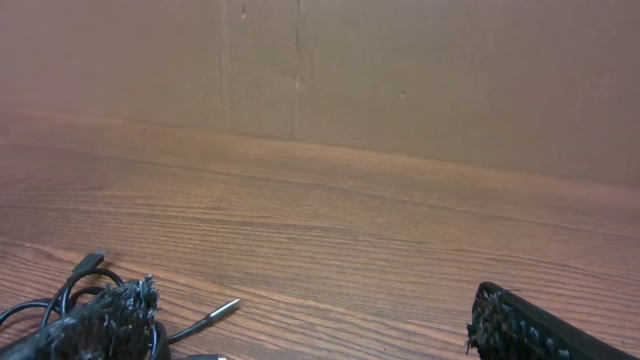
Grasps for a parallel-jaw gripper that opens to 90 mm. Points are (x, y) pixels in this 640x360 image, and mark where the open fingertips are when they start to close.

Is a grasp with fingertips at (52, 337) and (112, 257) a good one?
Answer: Yes

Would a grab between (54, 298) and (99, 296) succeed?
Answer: Yes

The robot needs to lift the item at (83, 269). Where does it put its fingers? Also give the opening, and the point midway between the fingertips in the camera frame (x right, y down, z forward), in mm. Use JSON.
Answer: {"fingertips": [[49, 337], [114, 257]], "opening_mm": 90, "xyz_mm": [-211, 104, 294]}

